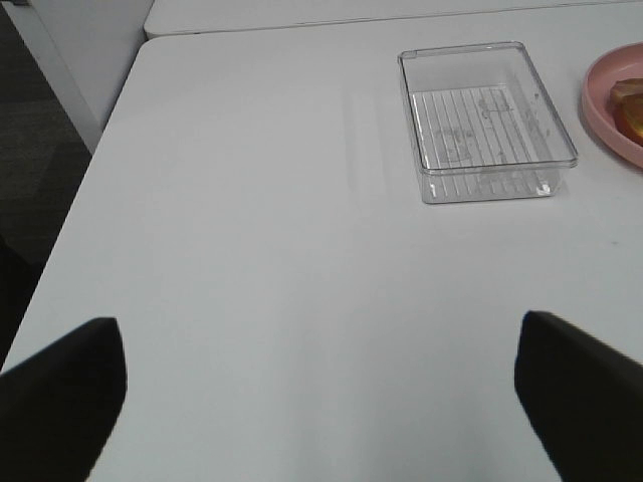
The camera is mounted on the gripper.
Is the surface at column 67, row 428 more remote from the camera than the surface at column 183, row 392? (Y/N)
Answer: N.
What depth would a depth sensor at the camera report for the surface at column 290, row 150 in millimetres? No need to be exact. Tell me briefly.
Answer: 529 mm.
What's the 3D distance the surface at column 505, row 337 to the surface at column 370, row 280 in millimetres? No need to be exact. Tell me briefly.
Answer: Just about 112 mm.
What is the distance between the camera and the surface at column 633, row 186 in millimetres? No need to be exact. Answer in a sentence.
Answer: The camera is 463 mm from the surface at column 633, row 186.
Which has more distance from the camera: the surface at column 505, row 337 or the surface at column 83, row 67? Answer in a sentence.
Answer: My answer is the surface at column 83, row 67.
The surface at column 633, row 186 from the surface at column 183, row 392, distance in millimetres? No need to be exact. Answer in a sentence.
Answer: I'd say 432 mm.
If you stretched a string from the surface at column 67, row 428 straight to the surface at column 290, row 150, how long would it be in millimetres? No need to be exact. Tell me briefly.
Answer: About 449 mm apart.
